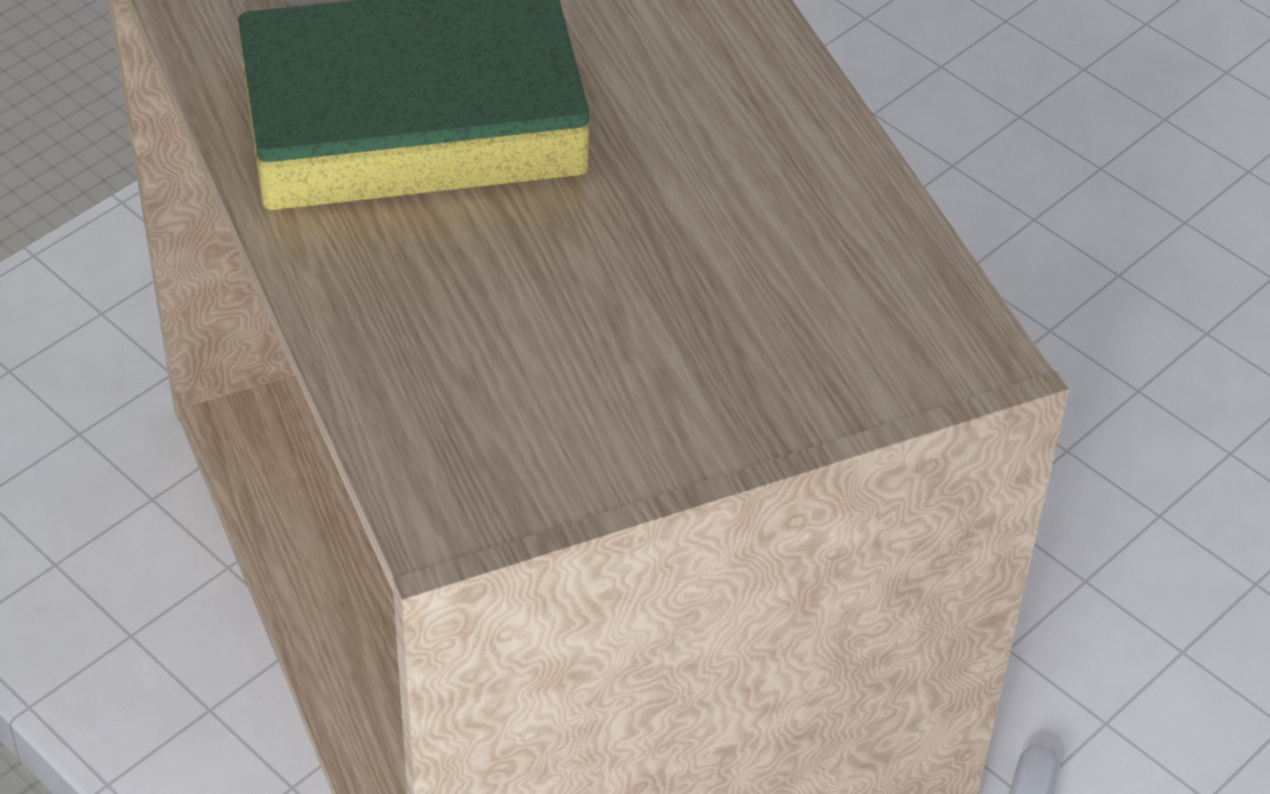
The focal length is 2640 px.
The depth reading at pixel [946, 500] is 34.4 in.
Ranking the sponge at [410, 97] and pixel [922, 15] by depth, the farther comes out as pixel [922, 15].
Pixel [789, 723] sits 36.9 in from the camera.
